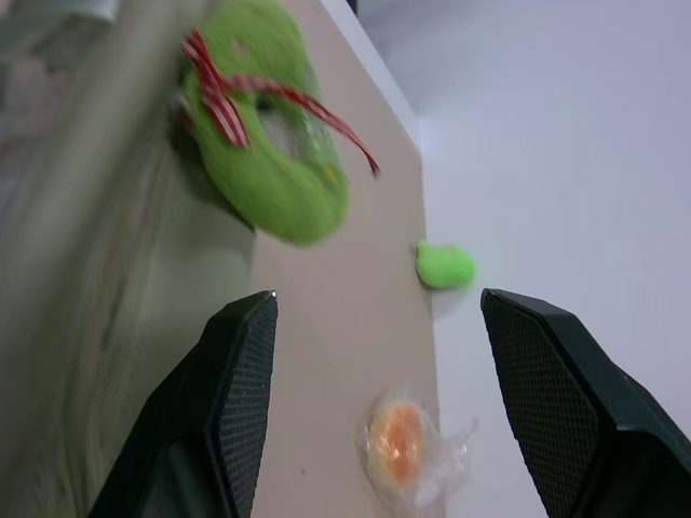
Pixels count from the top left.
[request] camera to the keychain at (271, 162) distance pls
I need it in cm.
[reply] 13.7 cm
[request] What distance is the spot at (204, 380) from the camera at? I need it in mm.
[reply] 67 mm
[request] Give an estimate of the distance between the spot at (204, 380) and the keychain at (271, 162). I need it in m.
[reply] 0.086 m
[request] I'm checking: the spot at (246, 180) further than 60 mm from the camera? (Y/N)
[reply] Y
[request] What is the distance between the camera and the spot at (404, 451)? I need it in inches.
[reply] 16.7 in
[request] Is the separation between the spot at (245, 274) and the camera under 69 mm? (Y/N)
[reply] N
